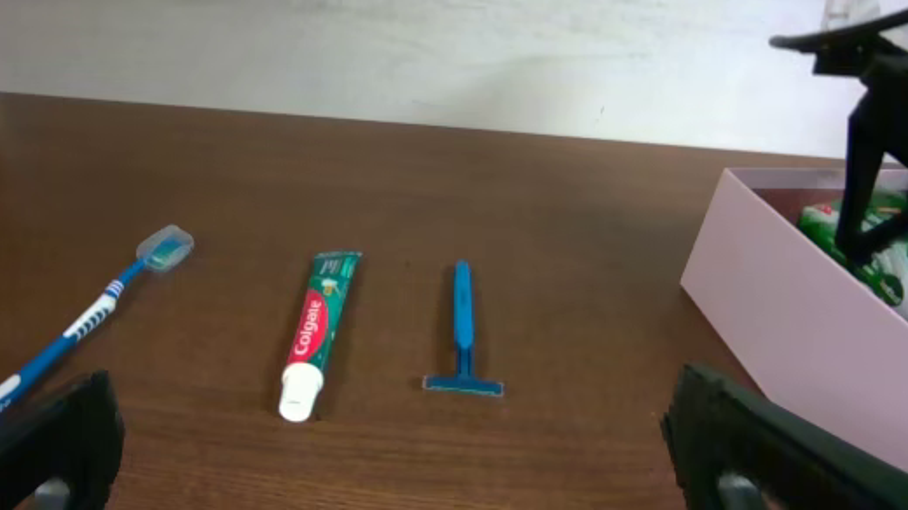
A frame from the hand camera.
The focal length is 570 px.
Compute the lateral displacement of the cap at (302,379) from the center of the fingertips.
Left by 1.9 inches.
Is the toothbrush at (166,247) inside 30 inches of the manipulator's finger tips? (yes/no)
Yes.
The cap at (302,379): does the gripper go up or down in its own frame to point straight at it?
Down.
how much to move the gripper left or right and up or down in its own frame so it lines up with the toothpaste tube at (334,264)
Left by 1.7 inches, then down by 5.3 inches.
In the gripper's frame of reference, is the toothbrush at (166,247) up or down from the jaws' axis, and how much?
Down by 5.2 inches.
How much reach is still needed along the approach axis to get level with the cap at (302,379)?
5.7 inches.
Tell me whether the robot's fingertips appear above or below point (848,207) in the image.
Below.
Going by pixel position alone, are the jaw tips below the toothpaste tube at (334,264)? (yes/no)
Yes.
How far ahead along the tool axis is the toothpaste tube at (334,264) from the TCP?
9.9 inches.
